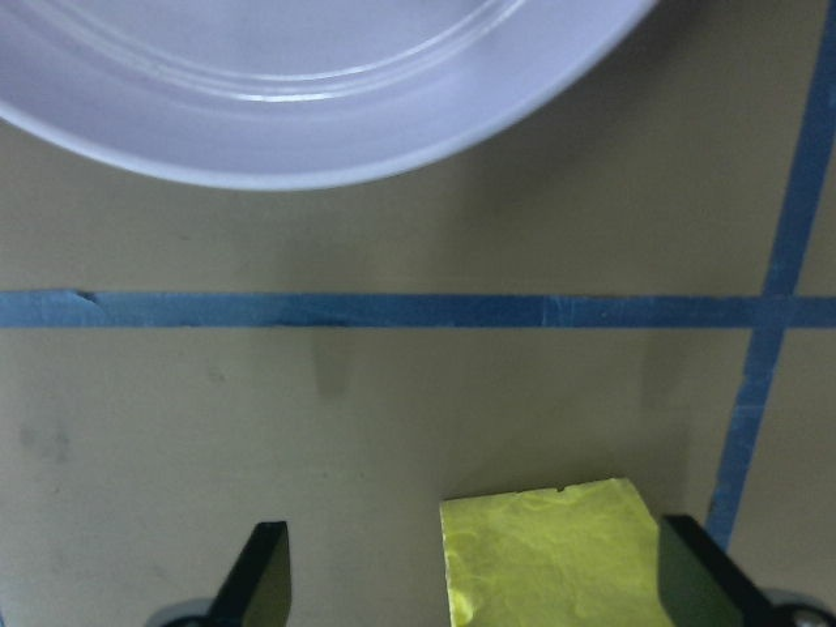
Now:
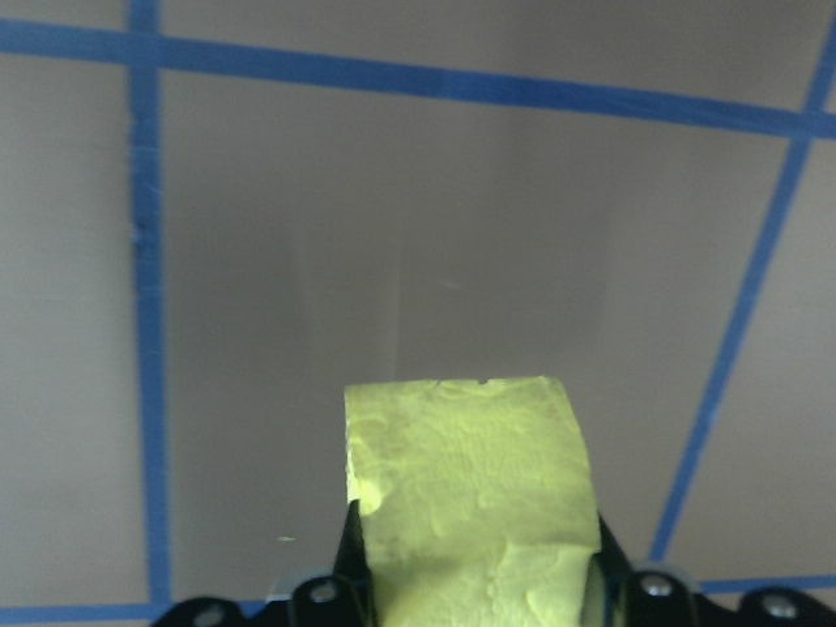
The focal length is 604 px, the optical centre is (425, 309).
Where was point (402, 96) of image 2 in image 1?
out of view
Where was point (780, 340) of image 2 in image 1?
out of view
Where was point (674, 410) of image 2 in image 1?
out of view
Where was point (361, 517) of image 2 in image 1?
on the gripper
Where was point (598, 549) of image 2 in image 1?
on the gripper
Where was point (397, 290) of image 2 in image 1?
out of view
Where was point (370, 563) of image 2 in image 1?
on the gripper
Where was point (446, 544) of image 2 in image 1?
out of view
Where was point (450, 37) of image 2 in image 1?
out of view
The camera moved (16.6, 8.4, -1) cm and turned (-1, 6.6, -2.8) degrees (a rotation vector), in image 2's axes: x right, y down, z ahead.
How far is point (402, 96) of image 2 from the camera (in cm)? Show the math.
Same point in image 1: out of view, so can't triangulate
Depth ~ 20.8 cm
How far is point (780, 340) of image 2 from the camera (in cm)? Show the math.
Same point in image 1: out of view, so can't triangulate
Depth ~ 27.1 cm
